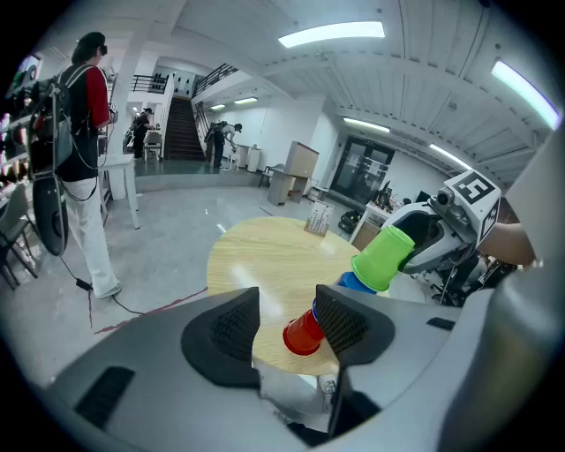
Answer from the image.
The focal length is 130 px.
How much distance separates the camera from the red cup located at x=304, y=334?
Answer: 7 in
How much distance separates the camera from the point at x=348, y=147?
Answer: 171 in
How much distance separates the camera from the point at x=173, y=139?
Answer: 111 in
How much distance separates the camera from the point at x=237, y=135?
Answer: 160 in
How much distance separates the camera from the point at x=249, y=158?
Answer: 145 in
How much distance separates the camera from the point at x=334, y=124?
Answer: 126 in
